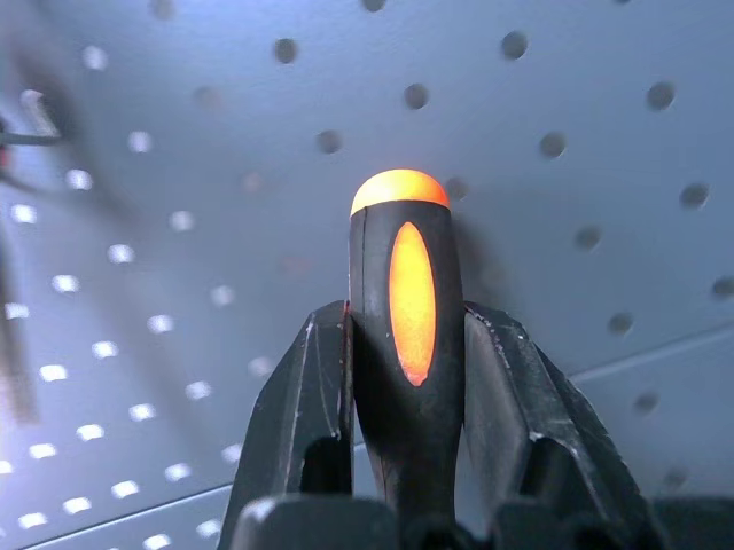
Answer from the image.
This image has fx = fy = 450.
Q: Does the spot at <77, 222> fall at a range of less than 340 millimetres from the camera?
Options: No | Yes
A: Yes
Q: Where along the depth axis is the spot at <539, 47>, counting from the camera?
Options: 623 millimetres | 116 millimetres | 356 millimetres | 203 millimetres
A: 116 millimetres
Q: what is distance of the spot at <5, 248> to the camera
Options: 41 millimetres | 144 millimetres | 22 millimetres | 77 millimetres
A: 144 millimetres
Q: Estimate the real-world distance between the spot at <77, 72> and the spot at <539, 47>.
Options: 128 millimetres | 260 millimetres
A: 128 millimetres
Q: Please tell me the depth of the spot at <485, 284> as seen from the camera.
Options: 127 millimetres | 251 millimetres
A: 127 millimetres
